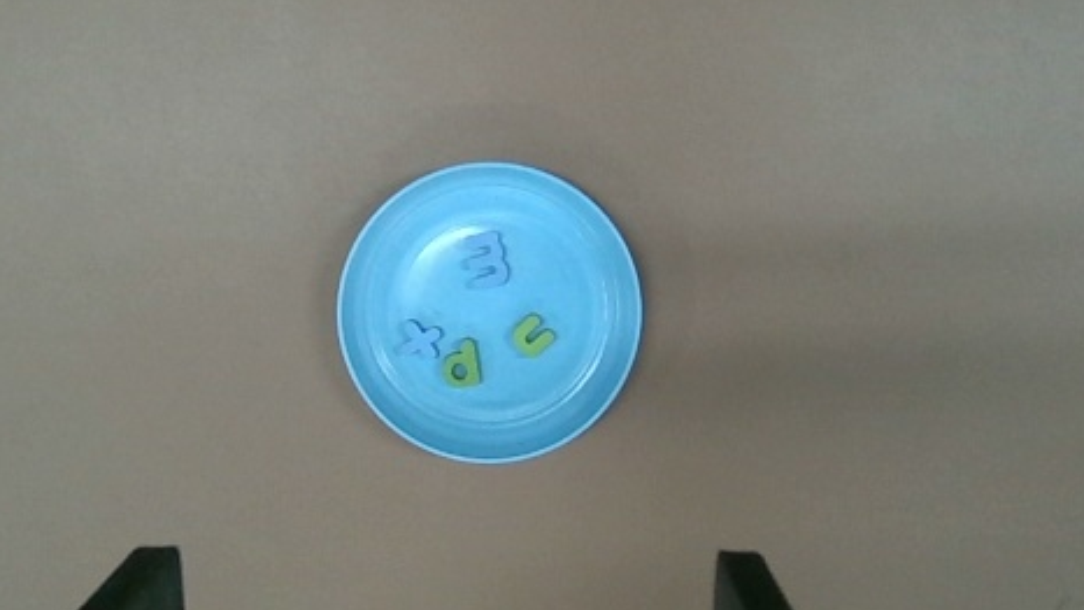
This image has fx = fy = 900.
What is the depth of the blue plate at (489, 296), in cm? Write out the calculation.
Actual size ≈ 20.0 cm
Opposite edges: (338, 313), (640, 313)
Size in the image = 640 - 338 = 302 px
Distance = focal length × actual size / size in the image = 900 × 20.0 / 302 = 59.6 cm
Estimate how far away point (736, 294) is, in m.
0.623
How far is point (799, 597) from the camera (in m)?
0.644
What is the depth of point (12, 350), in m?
0.618
